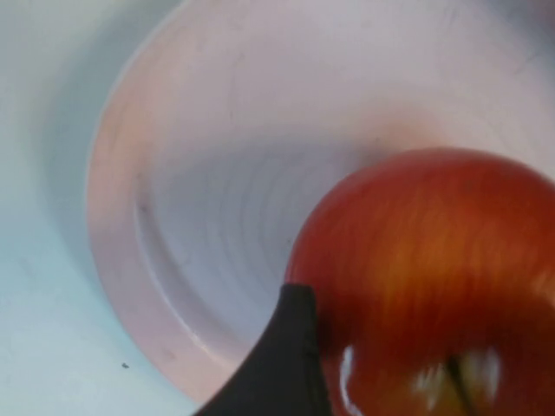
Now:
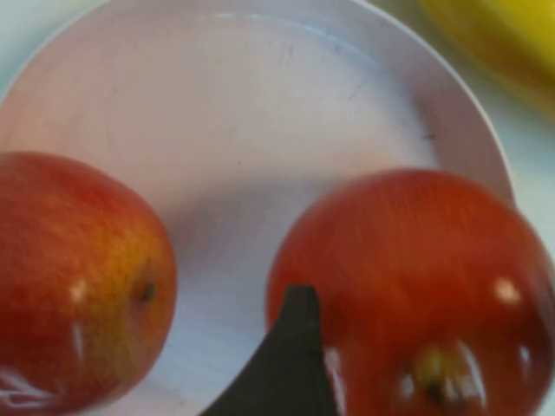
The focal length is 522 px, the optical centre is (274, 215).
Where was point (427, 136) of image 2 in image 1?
out of view
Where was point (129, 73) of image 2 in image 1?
[264, 36]
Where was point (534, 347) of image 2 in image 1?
out of view
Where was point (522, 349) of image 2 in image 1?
out of view
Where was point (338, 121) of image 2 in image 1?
[496, 98]
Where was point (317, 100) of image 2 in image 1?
[476, 73]
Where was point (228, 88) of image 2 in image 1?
[374, 56]
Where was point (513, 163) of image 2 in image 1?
out of view
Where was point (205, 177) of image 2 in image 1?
[335, 151]
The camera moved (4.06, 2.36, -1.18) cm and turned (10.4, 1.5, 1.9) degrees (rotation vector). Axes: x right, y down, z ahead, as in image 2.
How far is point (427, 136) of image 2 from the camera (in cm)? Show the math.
Match in image 1: out of view, so can't triangulate
Depth by eye: about 17.5 cm
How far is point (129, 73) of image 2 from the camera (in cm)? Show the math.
Match in image 1: (264, 36)
Lens distortion: small
With the camera's turn undone = (264, 36) rotated by (-10.4, -1.5, -1.9) degrees = (247, 137)
Disparity in x = 247 - 129 = 118 px
Pixels from centre = 247 - 274 = -27 px
Depth = (focal length * move right - pixels from centre * move ahead) / disparity = (522 * 4.06 - (-27) * (-1.18)) / 118 = (2119.32 - 31.86) / 118 = 2087.46 / 118 = 17.7 cm
